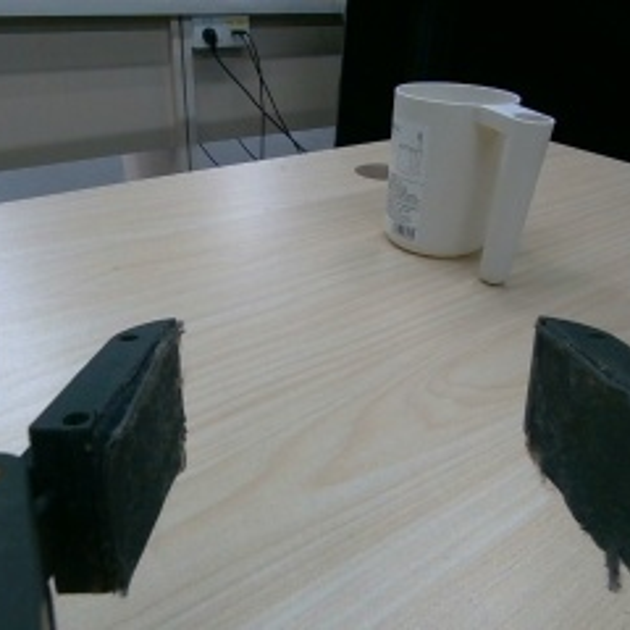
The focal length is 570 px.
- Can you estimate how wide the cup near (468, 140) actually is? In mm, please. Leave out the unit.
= 88
